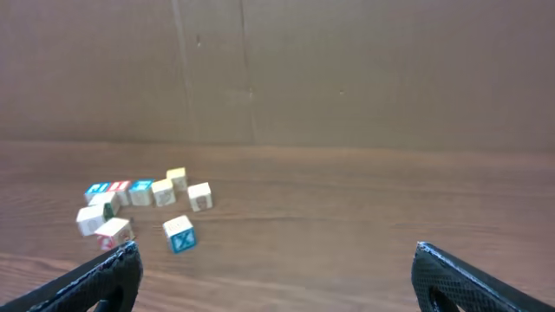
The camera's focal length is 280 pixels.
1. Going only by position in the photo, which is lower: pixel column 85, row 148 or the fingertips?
the fingertips
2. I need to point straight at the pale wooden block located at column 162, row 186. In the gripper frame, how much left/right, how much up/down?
left 18.2cm, then down 16.1cm
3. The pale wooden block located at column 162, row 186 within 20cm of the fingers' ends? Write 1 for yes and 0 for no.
0
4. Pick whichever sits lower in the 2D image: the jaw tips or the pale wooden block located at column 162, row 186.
the jaw tips
